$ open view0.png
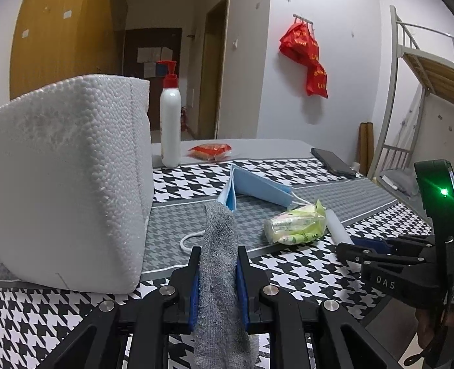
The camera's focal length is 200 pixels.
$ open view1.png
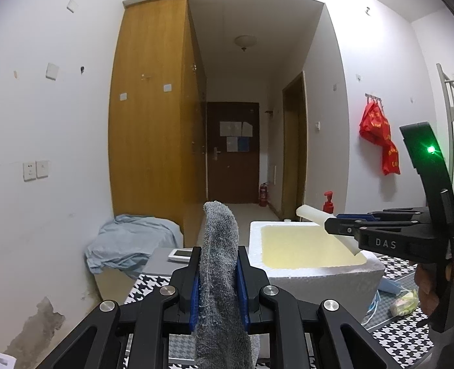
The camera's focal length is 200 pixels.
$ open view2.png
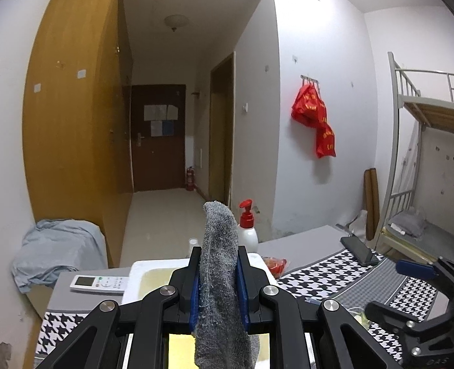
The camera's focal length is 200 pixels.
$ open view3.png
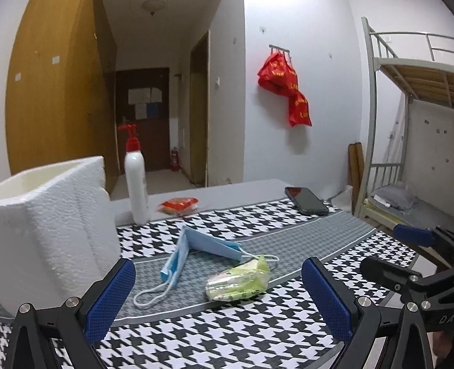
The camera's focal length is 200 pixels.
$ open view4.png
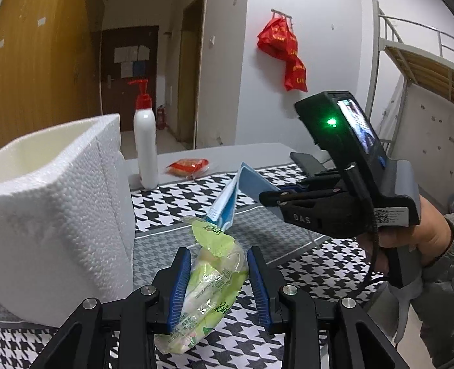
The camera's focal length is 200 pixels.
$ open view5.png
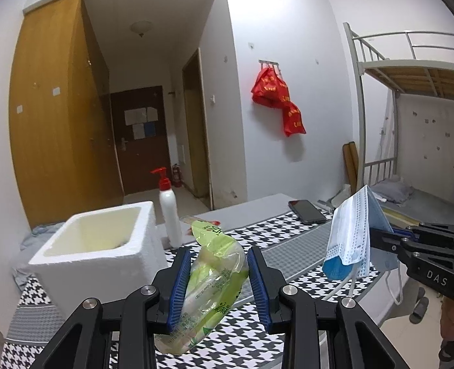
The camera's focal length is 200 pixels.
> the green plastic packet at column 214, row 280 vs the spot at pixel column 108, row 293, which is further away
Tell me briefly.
Probably the spot at pixel column 108, row 293.
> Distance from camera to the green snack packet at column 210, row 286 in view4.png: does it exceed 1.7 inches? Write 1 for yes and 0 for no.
1
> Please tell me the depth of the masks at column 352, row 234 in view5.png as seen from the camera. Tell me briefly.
About 4.9 inches from the camera.
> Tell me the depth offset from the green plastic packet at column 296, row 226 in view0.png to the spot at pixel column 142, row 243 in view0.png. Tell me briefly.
Just about -1.1 inches.
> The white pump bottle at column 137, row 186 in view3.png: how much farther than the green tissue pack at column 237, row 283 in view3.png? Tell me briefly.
Just about 5.7 inches.
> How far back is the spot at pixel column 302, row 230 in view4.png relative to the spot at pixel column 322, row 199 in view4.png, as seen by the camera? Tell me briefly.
Around 5.6 inches deeper.
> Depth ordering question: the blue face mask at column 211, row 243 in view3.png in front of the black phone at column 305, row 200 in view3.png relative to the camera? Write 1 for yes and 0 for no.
1
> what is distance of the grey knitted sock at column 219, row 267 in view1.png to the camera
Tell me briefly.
Estimated at 3.8 inches.
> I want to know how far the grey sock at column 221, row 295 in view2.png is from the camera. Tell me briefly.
Estimated at 3.4 inches.
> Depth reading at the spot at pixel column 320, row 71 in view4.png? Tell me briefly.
About 58.7 inches from the camera.
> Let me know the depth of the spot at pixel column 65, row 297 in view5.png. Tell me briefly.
Roughly 6.4 inches from the viewpoint.
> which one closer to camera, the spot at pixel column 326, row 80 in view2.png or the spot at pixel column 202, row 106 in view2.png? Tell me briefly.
Closer: the spot at pixel column 326, row 80 in view2.png
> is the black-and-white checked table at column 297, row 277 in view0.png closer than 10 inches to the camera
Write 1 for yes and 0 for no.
1
